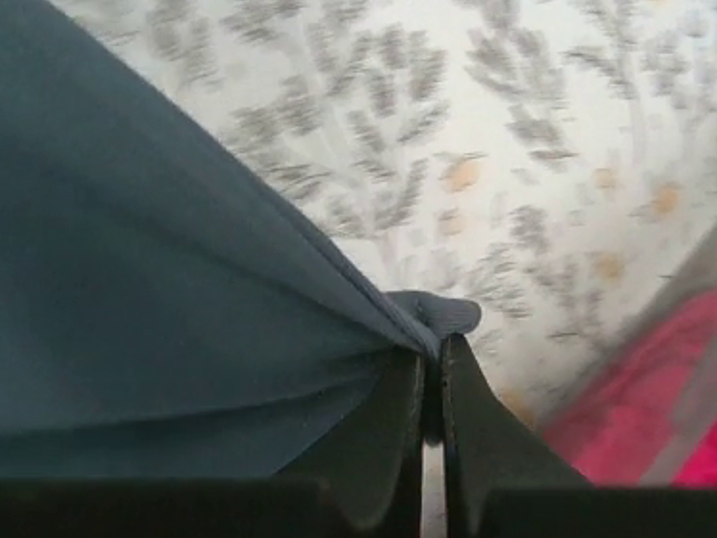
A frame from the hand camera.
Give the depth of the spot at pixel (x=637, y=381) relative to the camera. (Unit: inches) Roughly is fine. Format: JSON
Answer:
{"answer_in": 12}
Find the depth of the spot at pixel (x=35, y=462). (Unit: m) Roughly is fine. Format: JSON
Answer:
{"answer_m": 0.20}
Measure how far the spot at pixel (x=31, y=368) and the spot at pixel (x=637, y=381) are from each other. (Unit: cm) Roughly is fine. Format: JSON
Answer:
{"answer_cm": 22}
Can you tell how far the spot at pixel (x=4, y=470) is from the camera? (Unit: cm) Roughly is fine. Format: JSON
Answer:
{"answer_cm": 20}
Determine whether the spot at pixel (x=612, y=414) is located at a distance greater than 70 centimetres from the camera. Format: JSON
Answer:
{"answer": false}
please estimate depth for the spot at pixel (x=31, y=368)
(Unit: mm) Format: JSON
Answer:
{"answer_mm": 196}
